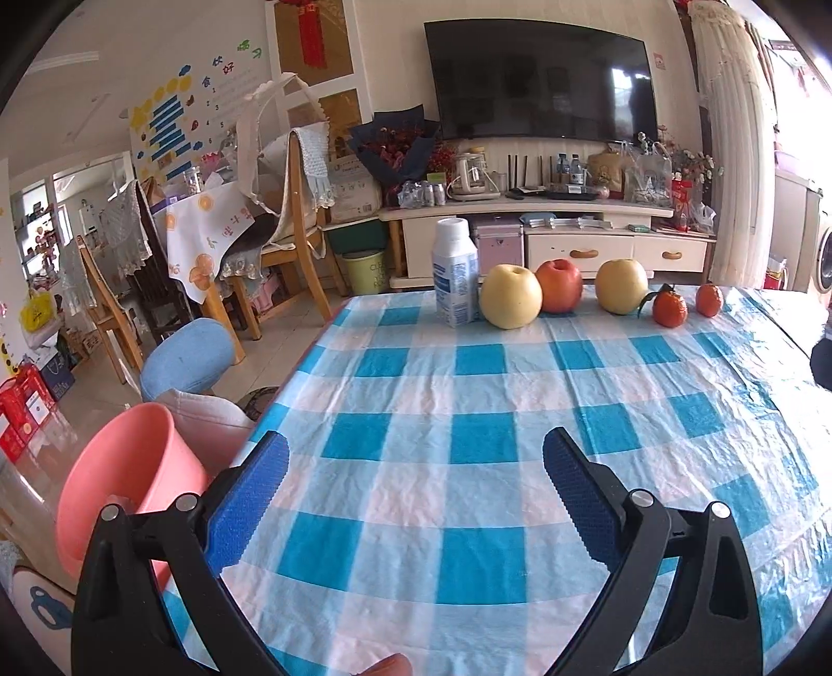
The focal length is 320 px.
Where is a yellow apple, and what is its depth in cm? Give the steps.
Pixel: (511, 297)
Opposite edges: (480, 291), (541, 303)
Size in pixels = √((541 - 480)² + (303 - 291)²) = 62 px
Actual size ≈ 7.6 cm
Distance from the camera = focal length × actual size / size in pixels = 320 × 7.6 / 62 = 39.2 cm
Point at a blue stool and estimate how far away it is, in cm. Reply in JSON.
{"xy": [187, 356], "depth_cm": 51.6}
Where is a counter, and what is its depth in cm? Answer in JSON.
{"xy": [468, 416], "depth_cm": 28.2}
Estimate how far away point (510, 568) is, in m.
0.159
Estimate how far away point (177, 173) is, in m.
1.548
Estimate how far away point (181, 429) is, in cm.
32.2
